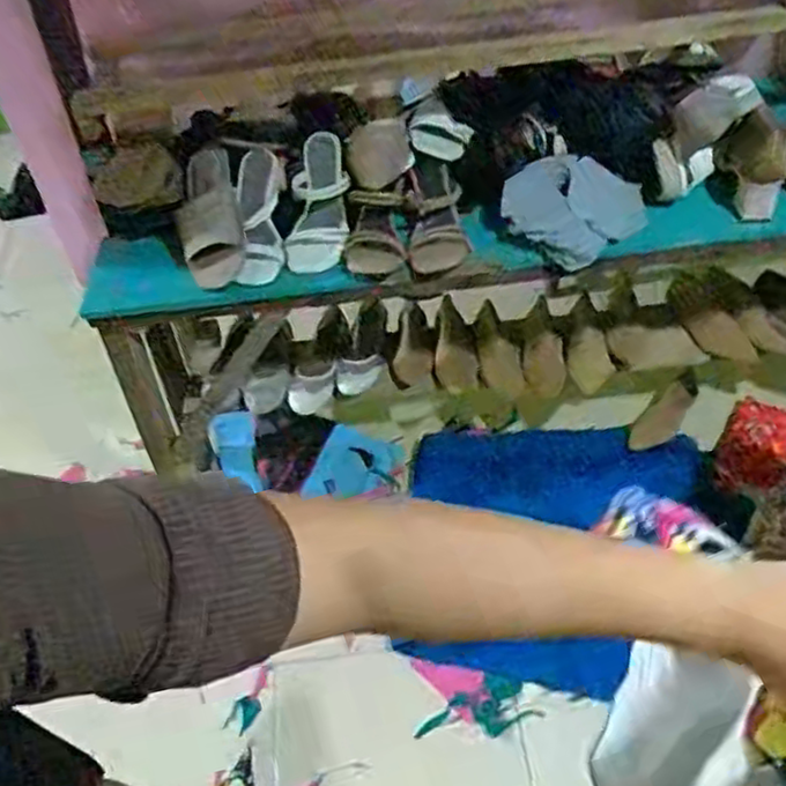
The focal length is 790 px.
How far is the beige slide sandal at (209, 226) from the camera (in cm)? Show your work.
Edge pixels: (194, 153), (221, 288)
Actual size: about 21.2 cm
Apparent size = sqrt((221 - 194)^2 + (288 - 153)^2) = 138 px
Distance from the camera = focal length * actual size / apparent size = 790 * 21.2 / 138 = 121.4 cm
